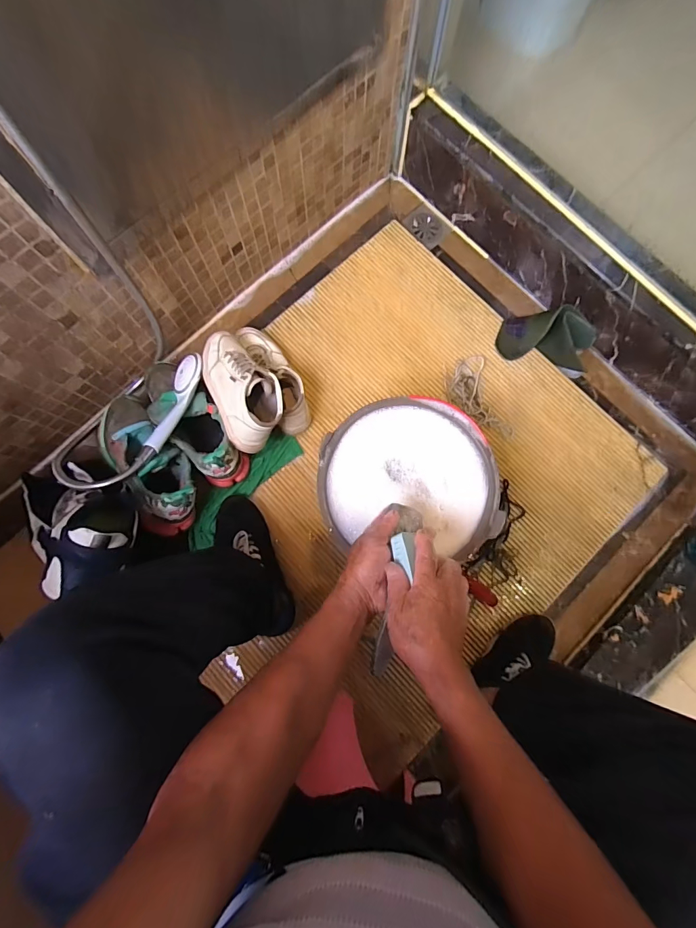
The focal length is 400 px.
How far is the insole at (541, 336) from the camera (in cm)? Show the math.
Opposite edges: (495, 339), (596, 339)
Physical size across the line of sight ≈ 20.7 cm
Size in the image = 596 − 495 = 101 px
Depth = focal length × physical size / size in the image = 400 × 20.7 / 101 = 82.0 cm
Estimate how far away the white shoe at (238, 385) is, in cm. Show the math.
Opposite edges: (215, 332), (263, 447)
Physical size across the line of sight ≈ 21.7 cm
Size in the image = √((263 − 215)² + (447 − 332)²) = 125 px
Depth = focal length × physical size / size in the image = 400 × 21.7 / 125 = 69.4 cm
